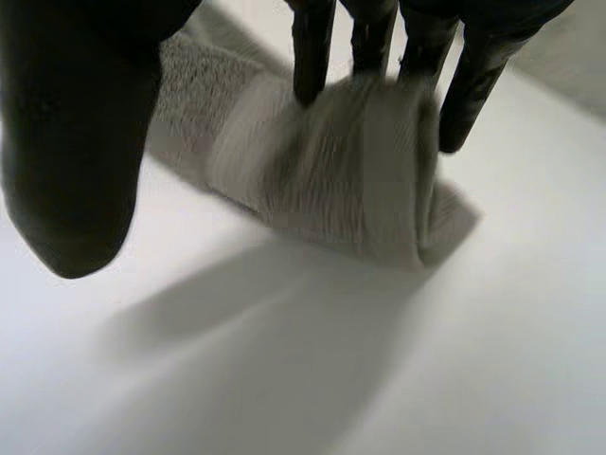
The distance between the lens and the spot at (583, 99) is 0.52 metres.
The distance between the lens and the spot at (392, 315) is 0.23 metres.
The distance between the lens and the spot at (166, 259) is 0.21 metres.
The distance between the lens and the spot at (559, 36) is 0.52 metres.
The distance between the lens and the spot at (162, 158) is 0.24 metres.
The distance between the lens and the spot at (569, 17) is 0.50 metres.
